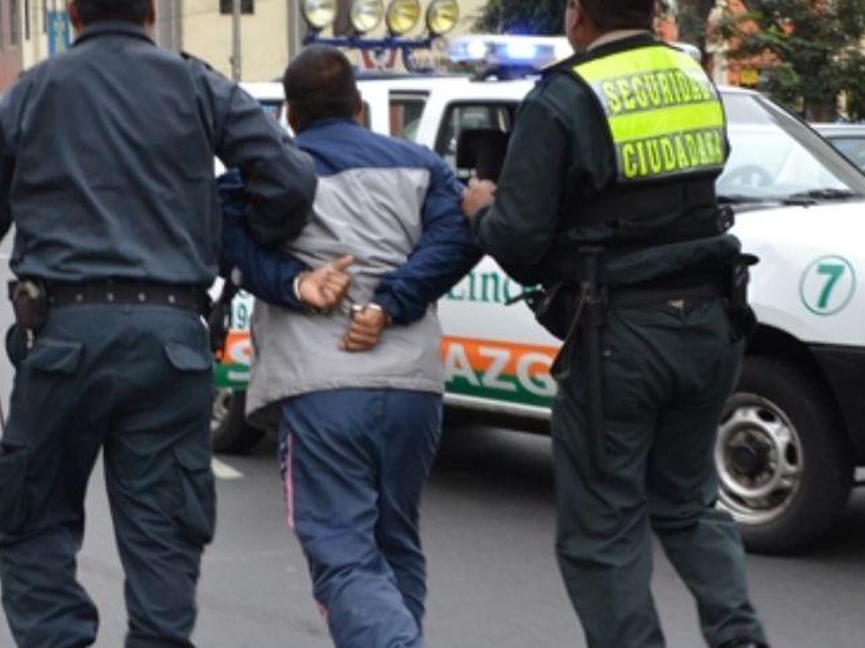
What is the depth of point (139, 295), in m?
4.80
